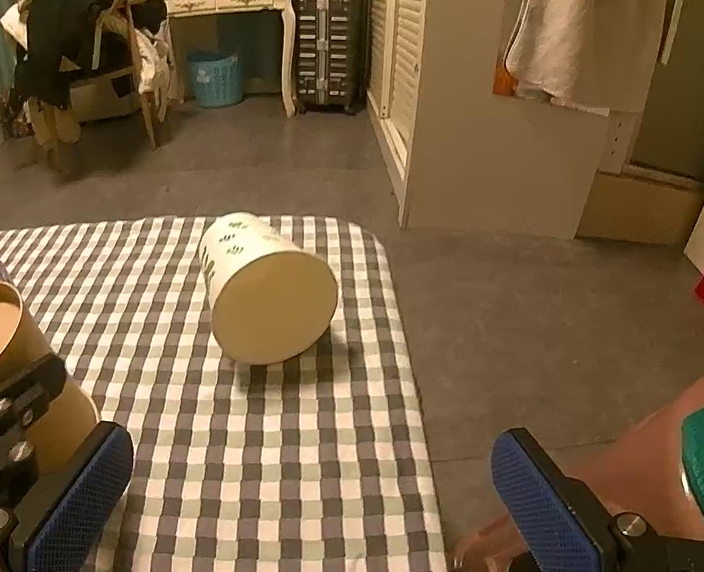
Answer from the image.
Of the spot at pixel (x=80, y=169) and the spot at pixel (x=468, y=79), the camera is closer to the spot at pixel (x=468, y=79).
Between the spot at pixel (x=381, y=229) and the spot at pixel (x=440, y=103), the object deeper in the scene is the spot at pixel (x=381, y=229).
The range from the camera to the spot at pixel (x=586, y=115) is 112.5 cm.
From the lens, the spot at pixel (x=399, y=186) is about 142.9 cm away.
